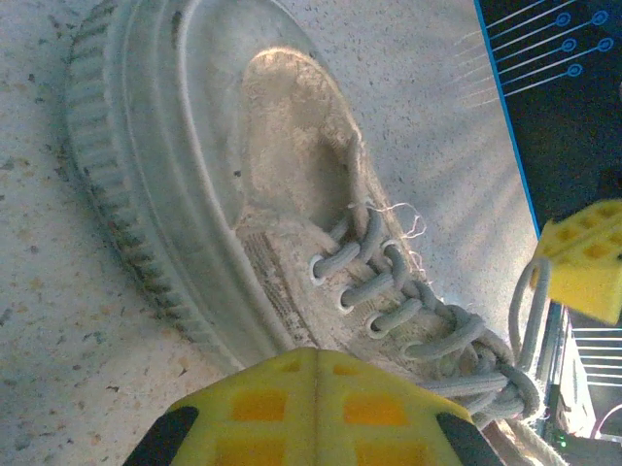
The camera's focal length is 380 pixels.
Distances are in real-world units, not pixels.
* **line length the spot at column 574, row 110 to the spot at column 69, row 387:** 27.6 inches.
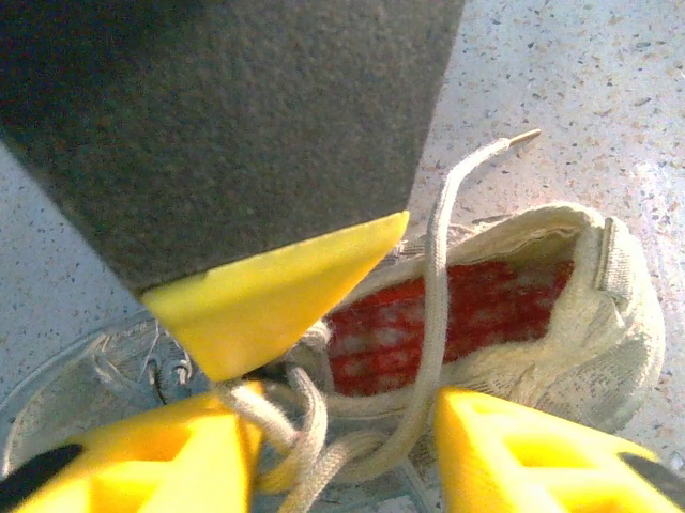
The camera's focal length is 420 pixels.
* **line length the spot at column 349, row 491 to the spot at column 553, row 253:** 3.4 inches.
